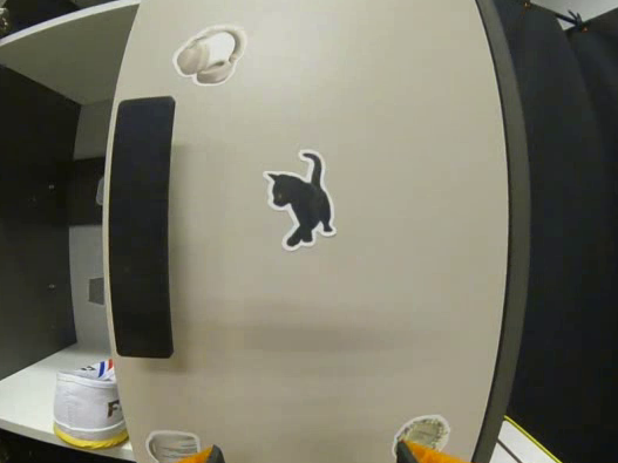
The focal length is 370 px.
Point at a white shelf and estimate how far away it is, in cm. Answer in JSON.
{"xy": [32, 404], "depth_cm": 30.0}
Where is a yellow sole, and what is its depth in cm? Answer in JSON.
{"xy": [93, 444], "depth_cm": 23.7}
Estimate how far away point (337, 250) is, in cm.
20.4
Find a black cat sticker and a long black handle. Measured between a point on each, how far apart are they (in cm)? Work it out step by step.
Black cat sticker: at (300, 198), depth ≈ 19.9 cm
Long black handle: at (140, 229), depth ≈ 15.8 cm
Offset in the image plane ≈ 7.6 cm
Depth offset = 19.9 - 15.8 = 4.1 cm
Straight-line distance = √(offset in the image plane² + depth offset²) = √(7.6² + 4.1²) = 8.6 cm
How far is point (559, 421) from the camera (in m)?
0.707
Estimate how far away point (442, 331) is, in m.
0.216
